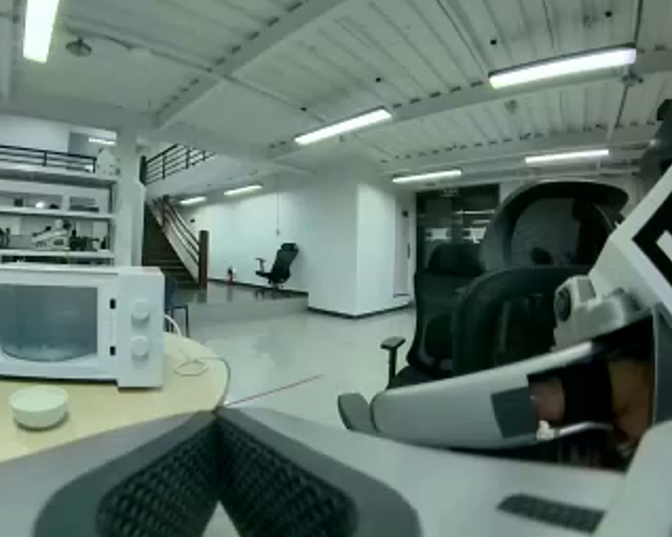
Query: Looking at this photo, what's the depth of the spot at (201, 98)? In cm, please. A rough figure will do. Just the number.
Result: 298
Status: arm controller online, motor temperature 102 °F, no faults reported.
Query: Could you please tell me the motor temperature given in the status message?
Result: It is 102 °F.
Query: please estimate depth for the spot at (330, 328)
In cm, please. A rough figure will do. Just the number.
Result: 496
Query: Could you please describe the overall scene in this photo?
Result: This is a spacious indoor room with white walls, a pale floor and long ceiling lights. A round-edged table on the left holds a white microwave and a small bowl, while black office chairs and a staircase are visible further back. Parts of robotic equipment fill the foreground and the right side.
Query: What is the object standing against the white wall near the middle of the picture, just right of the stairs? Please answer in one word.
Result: Chair
Query: Next: the bowl @ (39, 406) or the spot at (318, 415), which is closer to the camera?
Result: bowl @ (39, 406)
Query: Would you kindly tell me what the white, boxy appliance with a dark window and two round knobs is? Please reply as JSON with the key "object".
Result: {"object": "microwave"}
